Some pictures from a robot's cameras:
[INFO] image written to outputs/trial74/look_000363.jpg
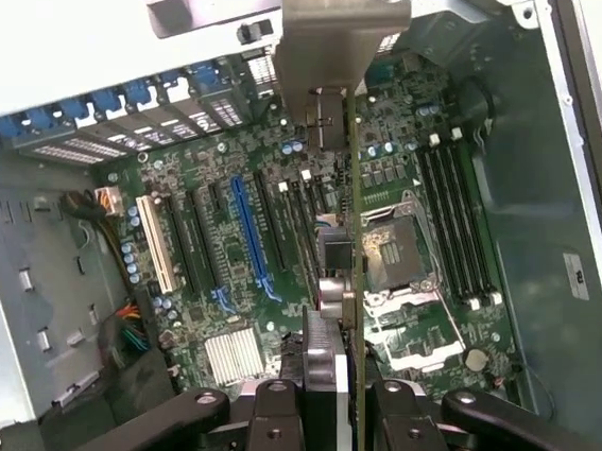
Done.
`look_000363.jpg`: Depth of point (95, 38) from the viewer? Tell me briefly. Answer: 384 millimetres or so.
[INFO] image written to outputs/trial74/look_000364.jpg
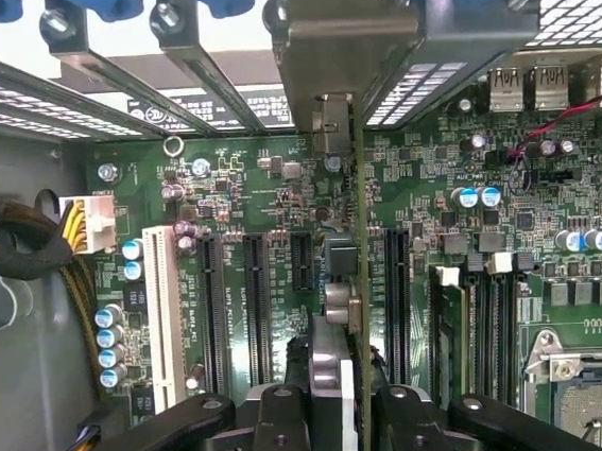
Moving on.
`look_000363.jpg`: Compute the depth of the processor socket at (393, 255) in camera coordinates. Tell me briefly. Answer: Estimated at 371 millimetres.
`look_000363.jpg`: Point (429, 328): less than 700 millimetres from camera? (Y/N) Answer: Y
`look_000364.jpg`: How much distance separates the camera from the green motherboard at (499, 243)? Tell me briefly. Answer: Maybe 179 millimetres.
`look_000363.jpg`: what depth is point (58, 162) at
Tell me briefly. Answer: Roughly 322 millimetres.
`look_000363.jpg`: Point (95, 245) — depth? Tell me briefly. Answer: 347 millimetres, roughly.
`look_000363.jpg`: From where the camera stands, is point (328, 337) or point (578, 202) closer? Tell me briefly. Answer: Point (328, 337), it seems.
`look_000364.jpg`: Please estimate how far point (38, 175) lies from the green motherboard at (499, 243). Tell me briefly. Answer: Roughly 193 millimetres in a straight line.
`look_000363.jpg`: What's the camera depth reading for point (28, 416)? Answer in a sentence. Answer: Its depth is about 230 millimetres.
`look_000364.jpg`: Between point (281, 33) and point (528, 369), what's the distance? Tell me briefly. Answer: About 181 millimetres apart.
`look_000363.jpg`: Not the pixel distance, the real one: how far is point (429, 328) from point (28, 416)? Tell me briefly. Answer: 304 millimetres or so.
